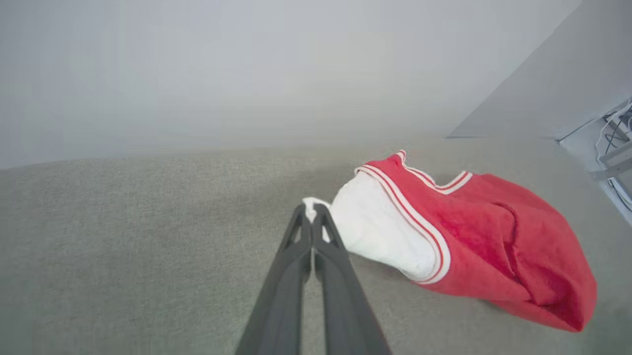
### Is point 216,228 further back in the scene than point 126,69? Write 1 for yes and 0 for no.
0

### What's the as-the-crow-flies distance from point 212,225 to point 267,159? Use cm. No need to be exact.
11 centimeters

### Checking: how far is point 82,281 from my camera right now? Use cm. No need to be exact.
19 centimeters

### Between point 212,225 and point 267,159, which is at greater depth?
point 267,159

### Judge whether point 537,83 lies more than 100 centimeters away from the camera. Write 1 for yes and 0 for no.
0

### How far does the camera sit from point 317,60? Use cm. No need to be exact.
39 centimeters

